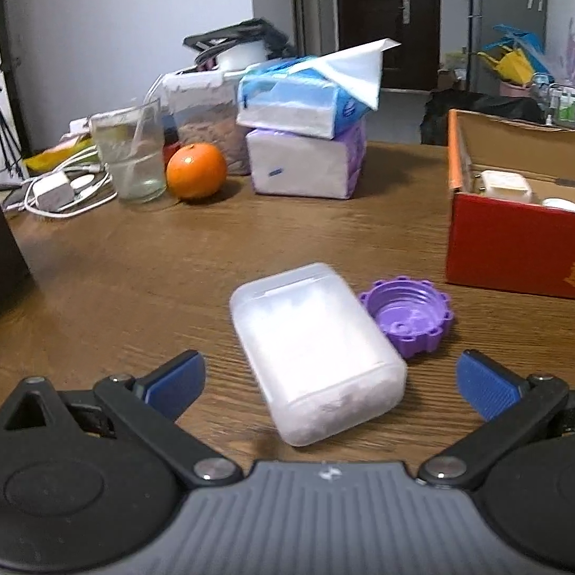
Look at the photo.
If this photo were rotated 90 degrees clockwise, would the purple cap at [405, 316] end up nearer the bottom or top?
Answer:
bottom
Suppose two copies of the purple cap at [405, 316] slid sideways at the same speed in opposite directions. Which way, right or left, is the one that exits the photo first going?
Answer:
right
